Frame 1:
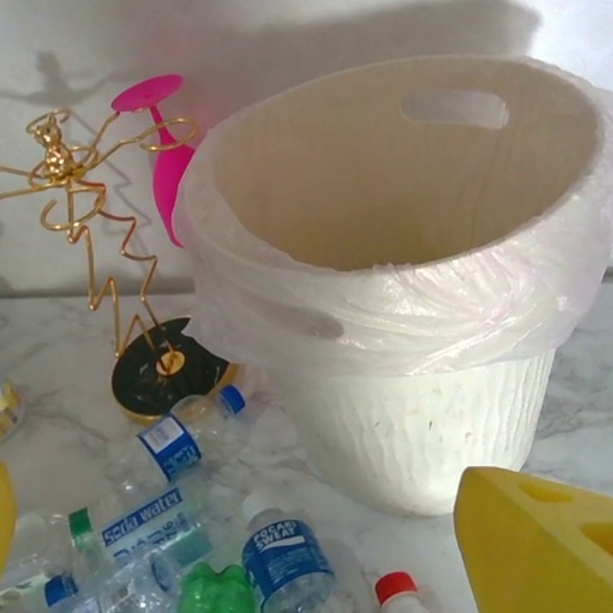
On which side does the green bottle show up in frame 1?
left
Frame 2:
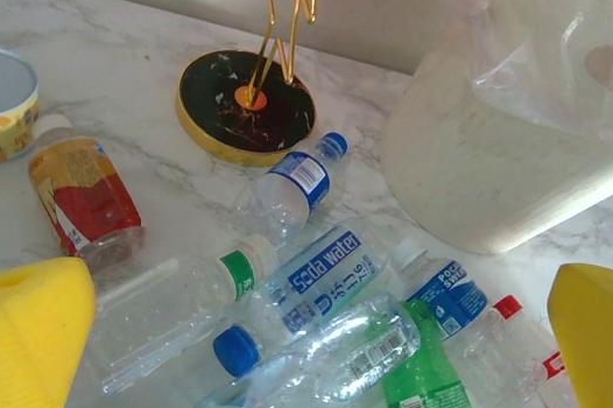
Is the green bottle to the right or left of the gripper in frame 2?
right
